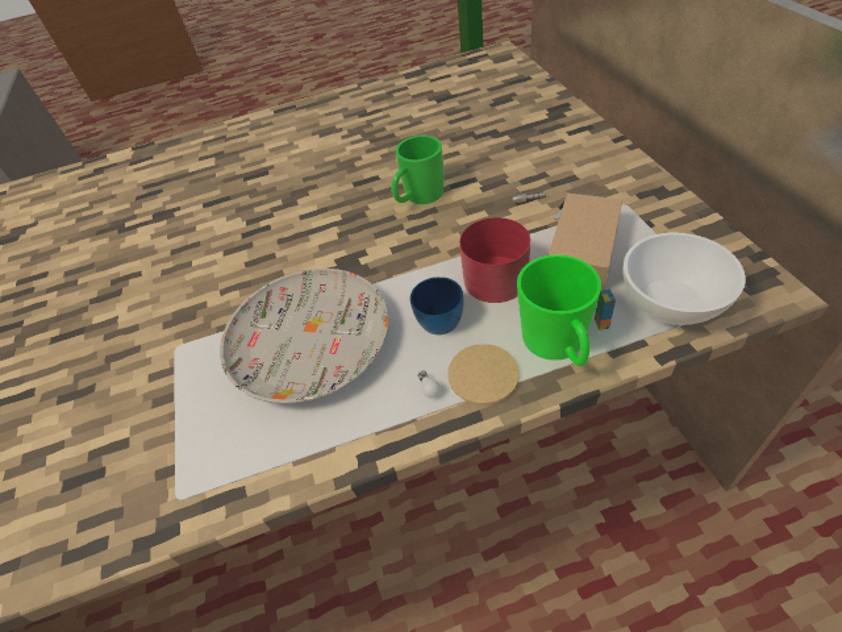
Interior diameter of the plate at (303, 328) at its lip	214 millimeters
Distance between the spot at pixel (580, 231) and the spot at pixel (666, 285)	131 millimeters
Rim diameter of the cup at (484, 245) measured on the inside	90 millimeters
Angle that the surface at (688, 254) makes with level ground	66 degrees
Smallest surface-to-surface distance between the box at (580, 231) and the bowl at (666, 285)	17 millimeters
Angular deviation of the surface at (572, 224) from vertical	90 degrees
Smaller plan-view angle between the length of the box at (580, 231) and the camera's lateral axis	70 degrees
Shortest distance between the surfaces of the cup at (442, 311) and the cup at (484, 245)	24 millimeters
